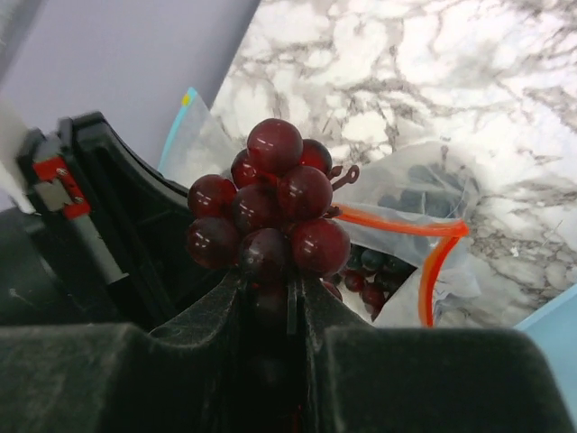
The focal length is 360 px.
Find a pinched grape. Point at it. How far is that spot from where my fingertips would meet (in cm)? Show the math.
Where the fingertips would meet: pixel (273, 261), depth ≈ 14.9 cm
Pinched grape: pixel (305, 189), depth ≈ 11.6 cm
Forward = object depth - fingertip depth = 11.6 - 14.9 = -3.3 cm
Right of the fingertips ≈ 1.2 cm
Down from the fingertips ≈ -2.7 cm
Distance = √(forward² + right² + down²) = √((-3.3)² + 1.2² + (-2.7)²) = 4.4 cm
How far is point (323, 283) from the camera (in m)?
0.11
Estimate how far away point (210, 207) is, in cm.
12.2
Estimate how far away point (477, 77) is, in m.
0.35
